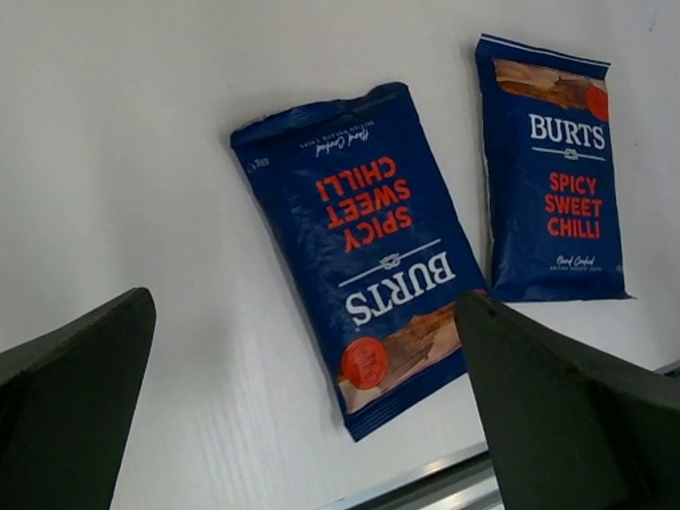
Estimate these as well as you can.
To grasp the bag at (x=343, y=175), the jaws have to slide right.
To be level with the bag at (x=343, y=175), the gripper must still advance 0.152 metres.
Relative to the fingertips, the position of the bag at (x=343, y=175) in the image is higher.
